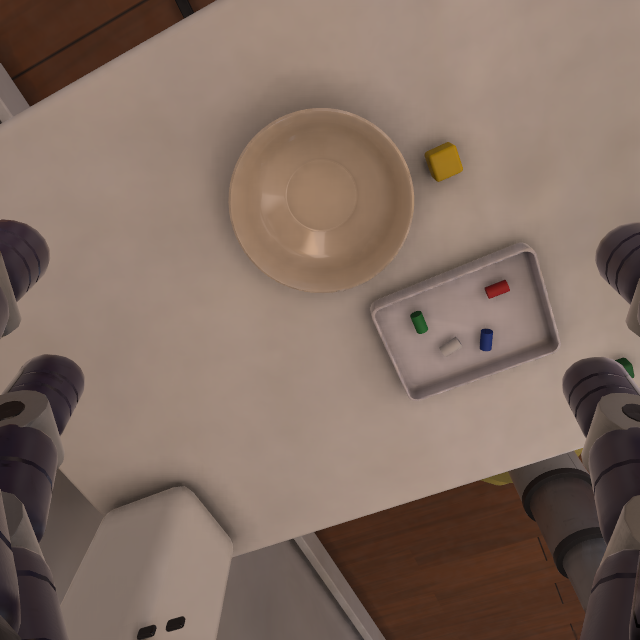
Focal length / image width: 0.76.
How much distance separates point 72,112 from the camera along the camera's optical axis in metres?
0.41

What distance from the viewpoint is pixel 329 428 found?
56.4 centimetres

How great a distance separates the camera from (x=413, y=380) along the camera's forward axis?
53.0 cm

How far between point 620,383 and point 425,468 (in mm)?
427

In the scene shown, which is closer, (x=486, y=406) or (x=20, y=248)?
(x=20, y=248)

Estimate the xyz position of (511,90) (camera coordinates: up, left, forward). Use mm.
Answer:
(188, -157, 403)

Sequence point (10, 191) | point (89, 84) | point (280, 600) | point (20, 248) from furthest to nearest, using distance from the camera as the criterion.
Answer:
point (280, 600) > point (10, 191) > point (89, 84) > point (20, 248)

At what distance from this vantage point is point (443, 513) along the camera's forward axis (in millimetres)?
1719

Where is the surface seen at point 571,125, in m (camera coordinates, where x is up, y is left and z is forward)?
(0.164, -0.212, 0.415)

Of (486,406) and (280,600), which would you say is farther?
(280,600)

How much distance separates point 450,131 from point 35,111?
351 millimetres

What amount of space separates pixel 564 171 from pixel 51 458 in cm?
44.2

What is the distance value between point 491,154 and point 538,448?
0.35m

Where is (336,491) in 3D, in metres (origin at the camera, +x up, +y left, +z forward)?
(-0.212, -0.020, 0.609)

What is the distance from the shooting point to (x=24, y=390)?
0.19 meters

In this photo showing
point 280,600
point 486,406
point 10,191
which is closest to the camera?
point 10,191

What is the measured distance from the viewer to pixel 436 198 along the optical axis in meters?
0.44

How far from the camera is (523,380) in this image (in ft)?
1.75

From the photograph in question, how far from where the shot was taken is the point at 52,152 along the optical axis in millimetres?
428

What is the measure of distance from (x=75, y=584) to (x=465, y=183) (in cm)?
56.5

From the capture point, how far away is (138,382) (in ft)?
1.76

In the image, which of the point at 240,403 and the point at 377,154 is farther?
the point at 240,403

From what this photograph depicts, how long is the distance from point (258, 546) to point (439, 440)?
0.29 metres
